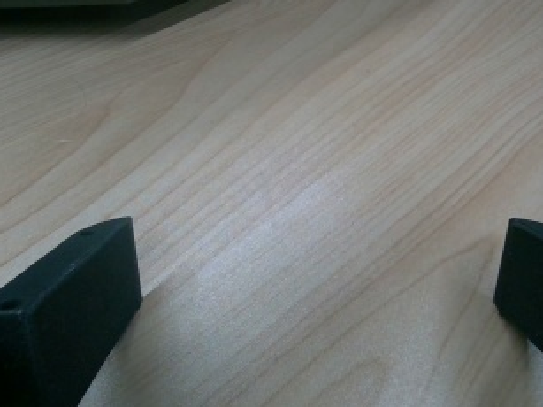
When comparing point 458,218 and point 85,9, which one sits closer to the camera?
point 458,218

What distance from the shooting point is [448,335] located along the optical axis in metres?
0.083

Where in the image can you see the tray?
[48,2]

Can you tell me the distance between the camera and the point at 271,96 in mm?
138

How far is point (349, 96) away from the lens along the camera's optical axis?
138 millimetres

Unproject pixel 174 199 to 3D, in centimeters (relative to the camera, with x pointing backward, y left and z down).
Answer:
(-10.9, 2.7, -0.1)

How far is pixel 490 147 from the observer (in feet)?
0.397

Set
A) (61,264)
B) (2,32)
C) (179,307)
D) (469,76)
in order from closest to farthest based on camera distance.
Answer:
1. (61,264)
2. (179,307)
3. (469,76)
4. (2,32)

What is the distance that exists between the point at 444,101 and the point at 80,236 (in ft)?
0.407

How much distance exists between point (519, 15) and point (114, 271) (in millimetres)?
207

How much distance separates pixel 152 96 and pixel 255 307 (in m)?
0.089

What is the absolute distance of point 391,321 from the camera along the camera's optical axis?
86 mm

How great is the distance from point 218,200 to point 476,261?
0.229ft

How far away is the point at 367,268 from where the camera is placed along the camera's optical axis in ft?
0.310

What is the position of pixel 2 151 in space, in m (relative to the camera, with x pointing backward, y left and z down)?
(-0.122, 0.084, -0.016)

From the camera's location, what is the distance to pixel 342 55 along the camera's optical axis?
155 mm

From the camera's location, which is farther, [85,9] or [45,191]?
[85,9]

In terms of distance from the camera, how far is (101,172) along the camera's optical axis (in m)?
0.116
